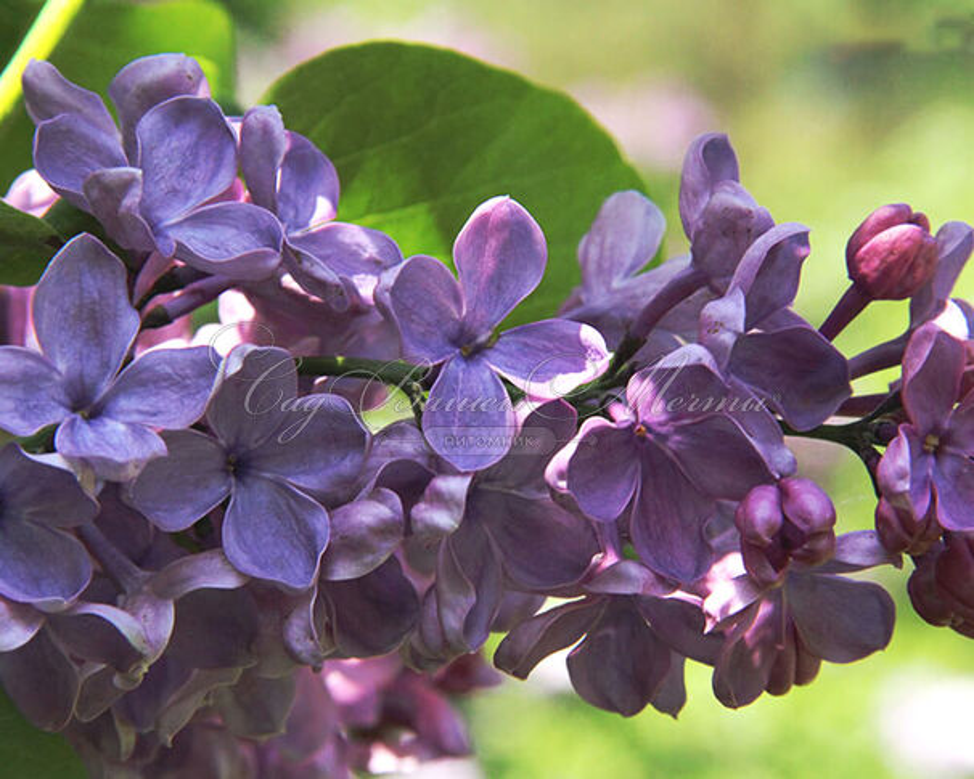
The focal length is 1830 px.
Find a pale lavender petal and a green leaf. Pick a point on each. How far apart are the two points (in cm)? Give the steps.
Pale lavender petal: pixel (84, 317), depth ≈ 14.5 cm
Green leaf: pixel (452, 150), depth ≈ 19.4 cm
Offset in the image plane ≈ 3.4 cm
Depth offset = 19.4 − 14.5 = 4.9 cm
Distance = √(offset in the image plane² + depth offset²) = √(3.4² + 4.9²) = 6.0 cm
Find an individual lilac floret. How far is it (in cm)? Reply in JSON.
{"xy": [473, 339], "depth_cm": 15.2}
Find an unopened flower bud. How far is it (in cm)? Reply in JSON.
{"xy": [891, 252], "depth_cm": 15.3}
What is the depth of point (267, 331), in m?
0.163
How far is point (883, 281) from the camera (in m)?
0.153
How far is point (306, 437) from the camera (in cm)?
15.0
